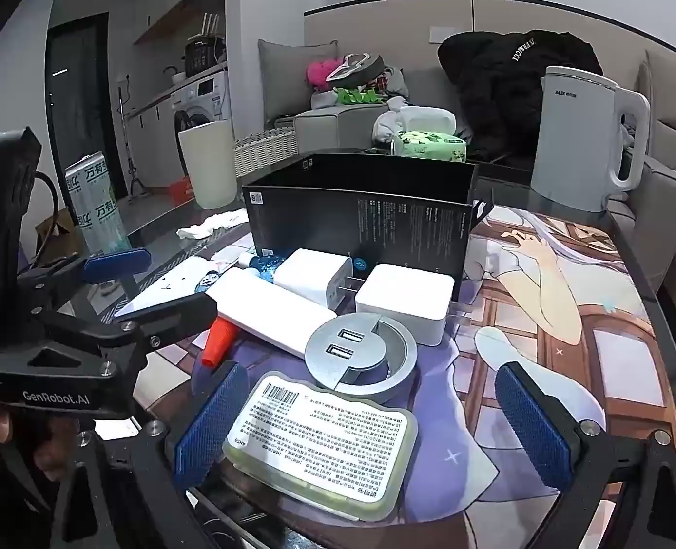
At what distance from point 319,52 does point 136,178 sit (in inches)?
87.35

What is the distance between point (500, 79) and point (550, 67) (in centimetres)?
62.4

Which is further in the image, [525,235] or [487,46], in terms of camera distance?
[487,46]

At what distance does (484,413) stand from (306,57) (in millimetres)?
1727

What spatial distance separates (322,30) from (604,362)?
6.598ft

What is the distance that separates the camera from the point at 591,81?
234mm

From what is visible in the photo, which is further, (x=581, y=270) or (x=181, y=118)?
(x=181, y=118)

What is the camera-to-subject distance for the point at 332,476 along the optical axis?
9.6 cm

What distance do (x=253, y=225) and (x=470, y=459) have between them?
228 millimetres

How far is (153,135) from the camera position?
197.7cm

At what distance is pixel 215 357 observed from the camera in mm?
161

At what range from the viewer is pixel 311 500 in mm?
94

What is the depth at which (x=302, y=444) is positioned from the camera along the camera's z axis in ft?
0.36

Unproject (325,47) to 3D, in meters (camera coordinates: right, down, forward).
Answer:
(-0.116, -1.298, 1.354)

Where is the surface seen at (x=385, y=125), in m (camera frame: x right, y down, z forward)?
(0.182, -0.612, 1.108)

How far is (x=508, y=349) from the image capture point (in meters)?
0.16

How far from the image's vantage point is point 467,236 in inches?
6.63

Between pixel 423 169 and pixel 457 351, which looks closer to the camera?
pixel 457 351

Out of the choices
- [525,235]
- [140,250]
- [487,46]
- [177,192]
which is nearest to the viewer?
[140,250]

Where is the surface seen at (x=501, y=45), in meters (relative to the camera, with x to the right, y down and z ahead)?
(0.603, -0.918, 0.777)

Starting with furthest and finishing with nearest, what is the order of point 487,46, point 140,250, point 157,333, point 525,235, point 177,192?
point 177,192, point 487,46, point 525,235, point 140,250, point 157,333

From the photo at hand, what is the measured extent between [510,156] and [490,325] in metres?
0.89

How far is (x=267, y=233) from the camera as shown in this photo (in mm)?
242
